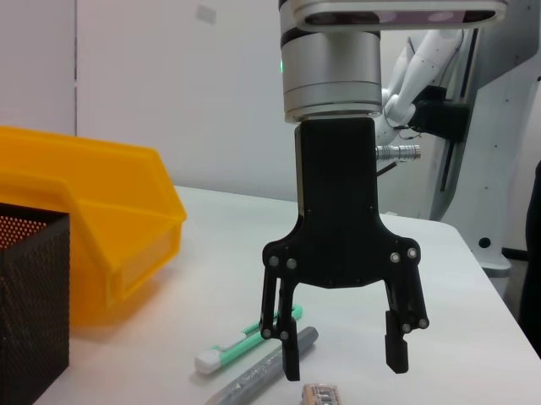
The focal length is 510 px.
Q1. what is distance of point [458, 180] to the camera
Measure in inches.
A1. 77 inches.

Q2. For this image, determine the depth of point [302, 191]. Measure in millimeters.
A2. 259 millimeters.

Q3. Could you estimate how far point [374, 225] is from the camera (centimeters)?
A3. 26 centimeters.

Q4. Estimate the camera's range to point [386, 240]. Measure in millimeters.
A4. 263 millimeters.

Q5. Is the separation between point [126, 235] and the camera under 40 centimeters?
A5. No.

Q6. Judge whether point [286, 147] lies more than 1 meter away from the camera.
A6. No.

